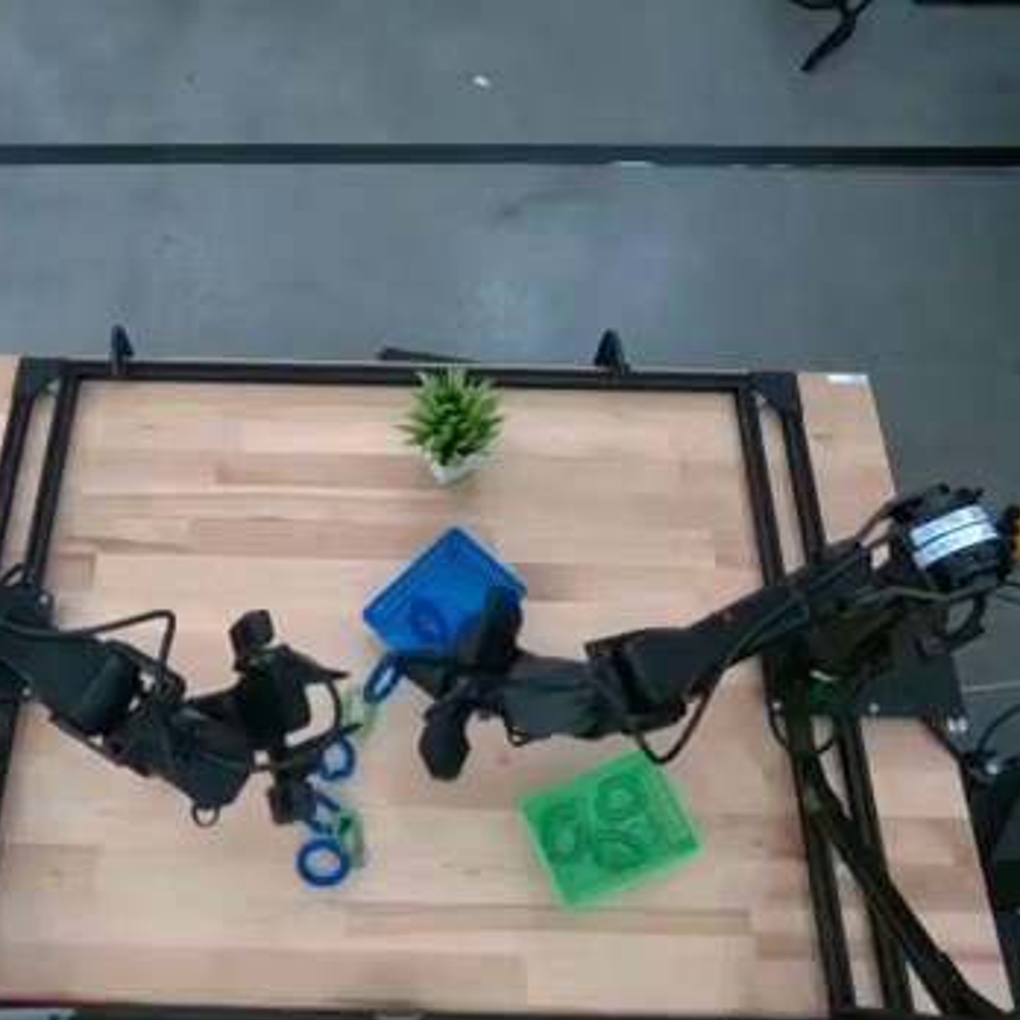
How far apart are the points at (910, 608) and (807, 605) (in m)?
0.07
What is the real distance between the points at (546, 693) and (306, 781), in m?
0.21
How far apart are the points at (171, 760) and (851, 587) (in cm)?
50.4
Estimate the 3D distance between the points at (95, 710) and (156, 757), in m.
0.06
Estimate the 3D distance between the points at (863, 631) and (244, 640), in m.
0.56
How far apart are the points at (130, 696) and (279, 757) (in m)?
0.15
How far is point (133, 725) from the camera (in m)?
0.71
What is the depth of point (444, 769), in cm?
81.8
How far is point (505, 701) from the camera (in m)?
0.83
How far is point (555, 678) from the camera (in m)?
0.74
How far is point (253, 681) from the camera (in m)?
0.76
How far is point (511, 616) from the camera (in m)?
0.89
